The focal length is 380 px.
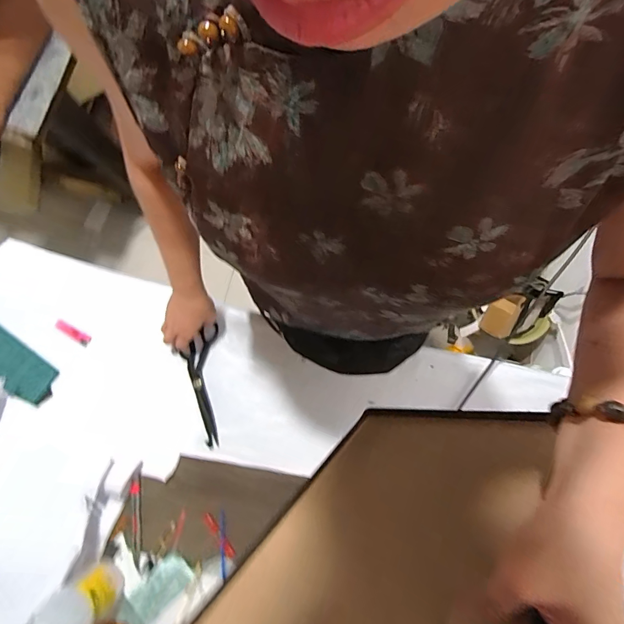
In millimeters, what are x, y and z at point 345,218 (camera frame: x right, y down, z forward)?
(21, -58, 235)

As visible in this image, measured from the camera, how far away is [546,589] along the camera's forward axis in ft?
0.700

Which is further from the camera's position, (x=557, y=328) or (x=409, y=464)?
(x=557, y=328)

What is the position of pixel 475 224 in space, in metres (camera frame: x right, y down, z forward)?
(0.096, -0.051, 0.223)

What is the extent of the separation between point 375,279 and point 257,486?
584 millimetres

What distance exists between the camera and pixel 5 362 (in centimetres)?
73.5

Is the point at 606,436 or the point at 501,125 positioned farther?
the point at 606,436

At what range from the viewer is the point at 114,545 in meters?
0.679

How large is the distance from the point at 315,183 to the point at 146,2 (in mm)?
118

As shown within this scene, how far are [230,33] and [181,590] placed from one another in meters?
0.810

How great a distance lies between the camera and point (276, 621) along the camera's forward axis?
0.297 metres

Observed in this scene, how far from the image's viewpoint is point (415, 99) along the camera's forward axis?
17.1 cm

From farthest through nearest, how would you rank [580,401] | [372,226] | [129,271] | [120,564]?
[129,271], [120,564], [580,401], [372,226]

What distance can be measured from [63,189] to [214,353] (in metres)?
1.223

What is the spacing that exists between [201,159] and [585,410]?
30.9 centimetres

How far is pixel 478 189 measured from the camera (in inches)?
8.10

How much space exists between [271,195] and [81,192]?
165.3 centimetres

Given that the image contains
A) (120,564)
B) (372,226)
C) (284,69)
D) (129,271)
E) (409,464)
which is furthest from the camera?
(129,271)

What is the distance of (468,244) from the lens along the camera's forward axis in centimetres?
23.4

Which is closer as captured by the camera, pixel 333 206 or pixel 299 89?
pixel 299 89

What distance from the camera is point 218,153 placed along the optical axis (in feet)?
0.733

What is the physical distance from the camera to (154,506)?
684 millimetres

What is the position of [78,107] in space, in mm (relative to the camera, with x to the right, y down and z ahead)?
(-702, -615, 1143)
